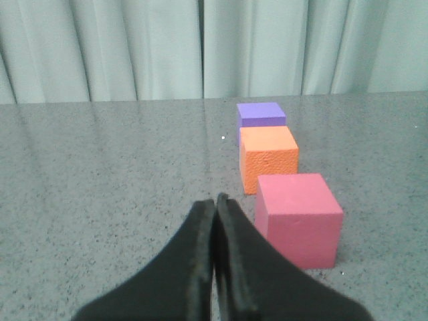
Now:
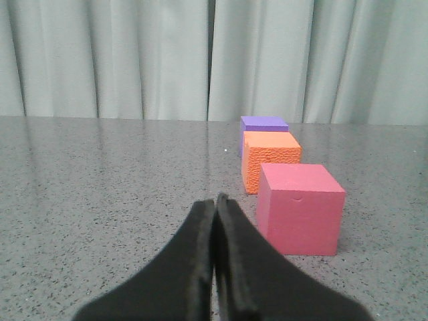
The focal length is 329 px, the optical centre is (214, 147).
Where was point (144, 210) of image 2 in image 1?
[143, 222]
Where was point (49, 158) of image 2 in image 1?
[45, 160]
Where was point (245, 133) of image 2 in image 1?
[241, 130]
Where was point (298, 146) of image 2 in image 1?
[296, 147]
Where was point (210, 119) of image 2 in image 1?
[206, 96]
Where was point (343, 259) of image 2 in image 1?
[341, 272]
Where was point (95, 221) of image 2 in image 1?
[96, 238]
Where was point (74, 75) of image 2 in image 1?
[61, 59]
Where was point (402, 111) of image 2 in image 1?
[405, 78]
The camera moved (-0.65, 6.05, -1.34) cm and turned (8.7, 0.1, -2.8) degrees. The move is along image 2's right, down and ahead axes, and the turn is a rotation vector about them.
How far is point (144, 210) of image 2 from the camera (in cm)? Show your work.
Same point in image 1: (143, 222)
Lens distortion: small
With the camera's turn undone = (143, 222) rotated by (-8.7, -0.1, 2.8) degrees = (134, 273)
Parallax in y = 273 - 210 = 63 px
Pixels from centre = 273 - 147 = 126 px
Depth = (focal length · move down - pixels from centre · move ahead) / parallax = (329 · 6.05 - 126 · (-1.34)) / 63 = (1990.45 - (-168.84)) / 63 = 2159.29 / 63 = 34.3 cm
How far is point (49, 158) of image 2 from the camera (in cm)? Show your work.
Same point in image 1: (45, 160)
Lens distortion: small
With the camera's turn undone = (45, 160) rotated by (-8.7, -0.1, 2.8) degrees = (40, 202)
Parallax in y = 202 - 158 = 44 px
Pixels from centre = 202 - 147 = 55 px
Depth = (focal length · move down - pixels from centre · move ahead) / parallax = (329 · 6.05 - 55 · (-1.34)) / 44 = (1990.45 - (-73.7)) / 44 = 2064.15 / 44 = 46.9 cm
